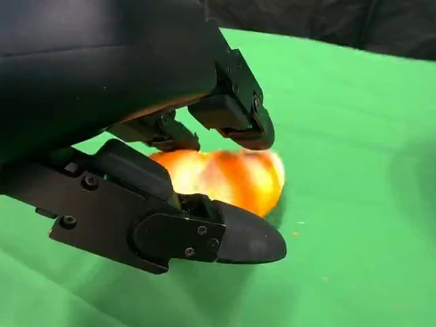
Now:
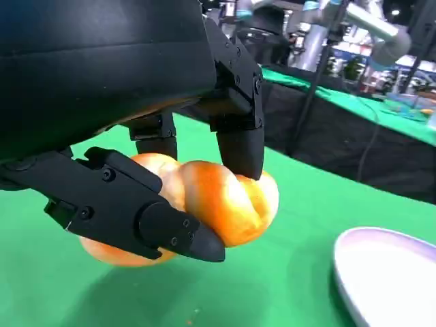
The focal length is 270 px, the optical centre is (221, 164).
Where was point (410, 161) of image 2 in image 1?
out of view
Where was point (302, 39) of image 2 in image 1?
out of view
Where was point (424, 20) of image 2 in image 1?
out of view
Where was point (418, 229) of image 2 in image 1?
out of view
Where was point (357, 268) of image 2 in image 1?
out of view
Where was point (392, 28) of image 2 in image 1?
out of view
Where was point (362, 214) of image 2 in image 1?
out of view
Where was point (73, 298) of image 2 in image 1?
hidden
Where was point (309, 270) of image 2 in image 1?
[413, 174]
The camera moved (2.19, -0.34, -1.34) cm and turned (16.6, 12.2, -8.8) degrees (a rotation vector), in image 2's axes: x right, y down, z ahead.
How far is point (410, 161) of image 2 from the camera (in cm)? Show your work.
Same point in image 1: out of view, so can't triangulate
Depth by eye ~ 85.7 cm
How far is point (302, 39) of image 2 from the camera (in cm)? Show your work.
Same point in image 1: out of view, so can't triangulate
Depth by eye ~ 160.9 cm
